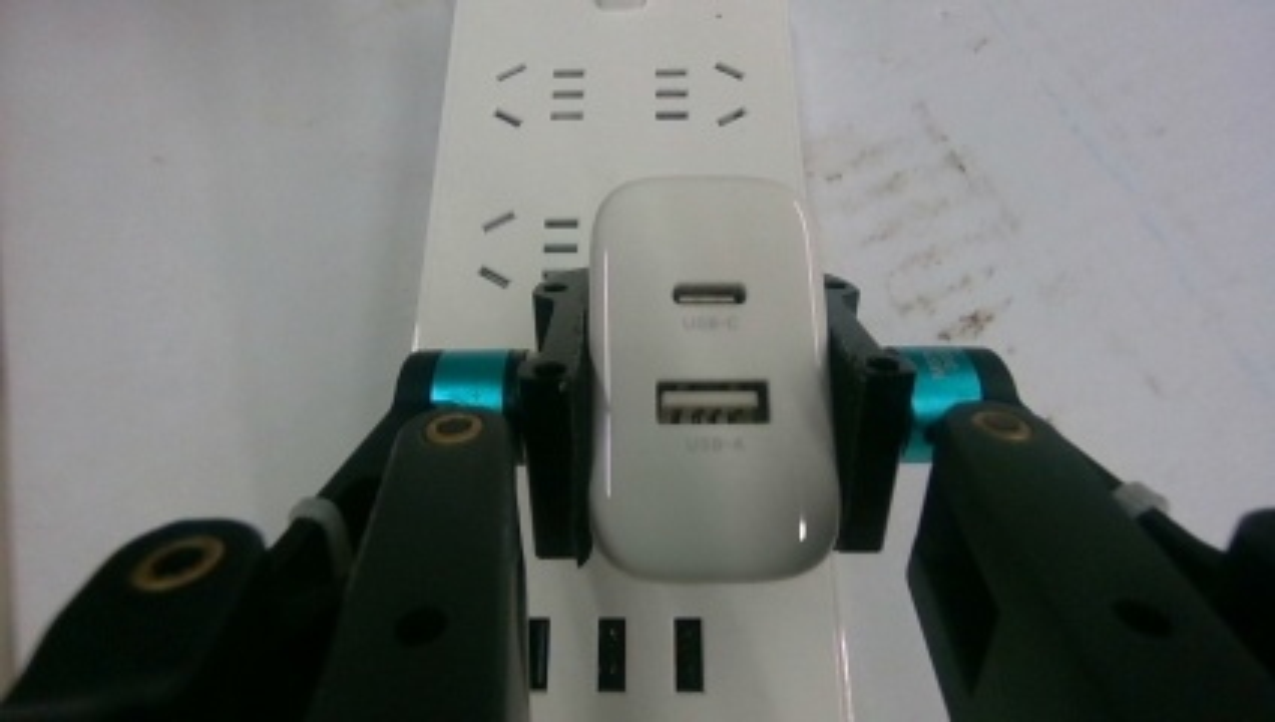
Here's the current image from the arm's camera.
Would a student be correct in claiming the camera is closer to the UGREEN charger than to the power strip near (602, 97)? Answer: Yes.
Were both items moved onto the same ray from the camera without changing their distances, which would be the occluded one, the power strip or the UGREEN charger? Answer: The power strip.
